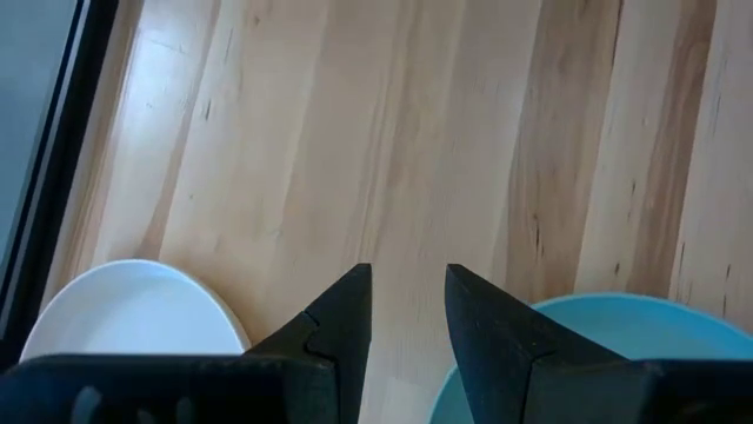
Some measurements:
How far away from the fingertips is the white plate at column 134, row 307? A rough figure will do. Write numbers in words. twenty-four centimetres
